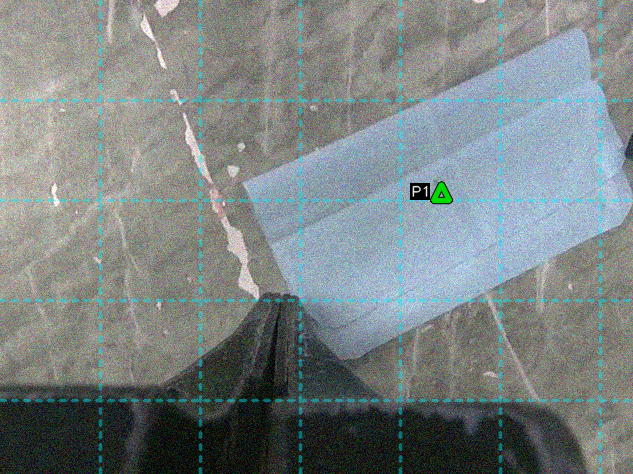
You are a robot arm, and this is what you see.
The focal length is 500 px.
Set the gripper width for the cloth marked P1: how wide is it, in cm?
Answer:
7.2
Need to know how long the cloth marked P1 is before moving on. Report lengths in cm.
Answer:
13.9
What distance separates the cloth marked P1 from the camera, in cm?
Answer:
18.1
